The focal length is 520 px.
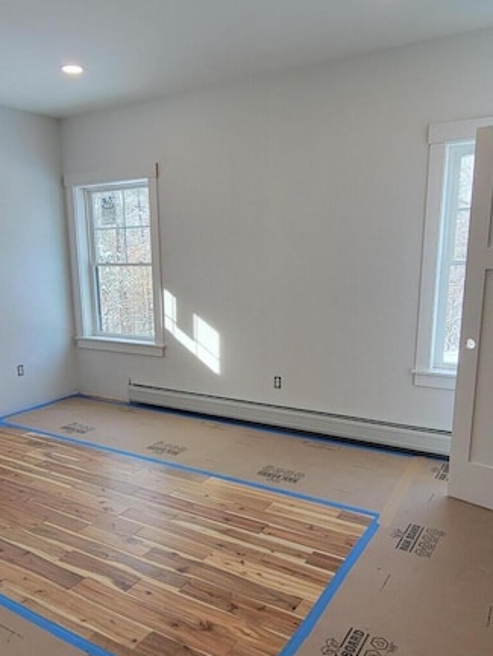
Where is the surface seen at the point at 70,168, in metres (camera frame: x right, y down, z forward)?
(-1.68, -1.48, 4.97)

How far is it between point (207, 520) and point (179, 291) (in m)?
2.30

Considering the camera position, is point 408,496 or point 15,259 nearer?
point 408,496

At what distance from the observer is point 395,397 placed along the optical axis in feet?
12.3

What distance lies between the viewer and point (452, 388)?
3.54 metres

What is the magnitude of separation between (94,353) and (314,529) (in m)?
3.24

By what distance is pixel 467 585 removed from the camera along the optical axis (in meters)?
2.24

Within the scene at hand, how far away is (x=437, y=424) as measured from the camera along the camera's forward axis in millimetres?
3649

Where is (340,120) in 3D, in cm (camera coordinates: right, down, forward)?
(62, -140, 376)

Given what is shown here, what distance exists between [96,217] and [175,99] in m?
1.39

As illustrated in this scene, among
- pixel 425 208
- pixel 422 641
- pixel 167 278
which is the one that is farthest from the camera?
pixel 167 278

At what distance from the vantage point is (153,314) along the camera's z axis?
4.80 meters

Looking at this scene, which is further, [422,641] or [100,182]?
[100,182]

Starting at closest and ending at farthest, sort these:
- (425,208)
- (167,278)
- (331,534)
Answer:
(331,534)
(425,208)
(167,278)

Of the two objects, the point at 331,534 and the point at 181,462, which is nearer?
the point at 331,534

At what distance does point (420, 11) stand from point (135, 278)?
3028 mm

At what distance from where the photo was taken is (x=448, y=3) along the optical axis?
2.93 m

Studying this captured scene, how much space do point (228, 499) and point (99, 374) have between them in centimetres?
265

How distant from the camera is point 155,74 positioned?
3.86 metres

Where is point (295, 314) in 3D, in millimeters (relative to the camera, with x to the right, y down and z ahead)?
(356, -80, 4061)

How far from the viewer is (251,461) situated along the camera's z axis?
11.7 ft

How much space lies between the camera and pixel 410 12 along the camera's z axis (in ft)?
9.93

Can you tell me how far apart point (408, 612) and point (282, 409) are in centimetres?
218
